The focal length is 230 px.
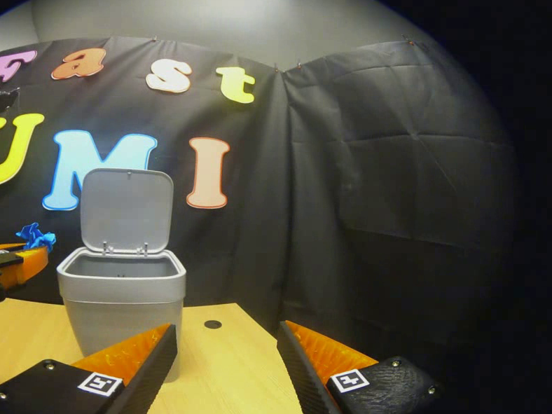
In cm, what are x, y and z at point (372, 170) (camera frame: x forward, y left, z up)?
(82.6, -38.8, 16.9)

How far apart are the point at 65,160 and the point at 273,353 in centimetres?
91.3

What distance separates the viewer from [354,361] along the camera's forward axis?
0.272 feet

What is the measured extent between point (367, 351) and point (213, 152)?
3.759 ft

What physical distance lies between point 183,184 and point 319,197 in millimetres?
547

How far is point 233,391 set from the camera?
317 mm

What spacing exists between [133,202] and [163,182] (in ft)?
0.258

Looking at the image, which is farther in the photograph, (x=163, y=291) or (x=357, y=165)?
(x=357, y=165)

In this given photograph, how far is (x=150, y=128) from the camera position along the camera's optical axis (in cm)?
64.6

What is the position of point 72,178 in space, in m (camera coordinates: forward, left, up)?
(0.457, 0.593, 0.121)

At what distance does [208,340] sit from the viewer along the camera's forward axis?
511mm

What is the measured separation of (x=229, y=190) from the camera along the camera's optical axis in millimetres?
851

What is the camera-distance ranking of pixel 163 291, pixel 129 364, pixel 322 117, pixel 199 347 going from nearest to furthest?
pixel 129 364
pixel 163 291
pixel 199 347
pixel 322 117

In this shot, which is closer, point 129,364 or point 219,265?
point 129,364

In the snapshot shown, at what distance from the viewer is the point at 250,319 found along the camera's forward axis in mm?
696

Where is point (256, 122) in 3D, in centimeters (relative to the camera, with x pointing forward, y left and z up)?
(96.4, 7.1, 44.4)

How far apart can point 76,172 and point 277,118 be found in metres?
0.900

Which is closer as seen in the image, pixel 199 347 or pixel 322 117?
pixel 199 347

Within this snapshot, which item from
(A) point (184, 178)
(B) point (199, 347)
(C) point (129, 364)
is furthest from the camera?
(A) point (184, 178)

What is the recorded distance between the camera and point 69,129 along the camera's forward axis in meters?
0.446

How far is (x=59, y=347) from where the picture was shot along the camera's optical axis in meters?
0.207

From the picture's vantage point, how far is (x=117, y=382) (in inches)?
1.68

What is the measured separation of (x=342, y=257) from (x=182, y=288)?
0.717 metres
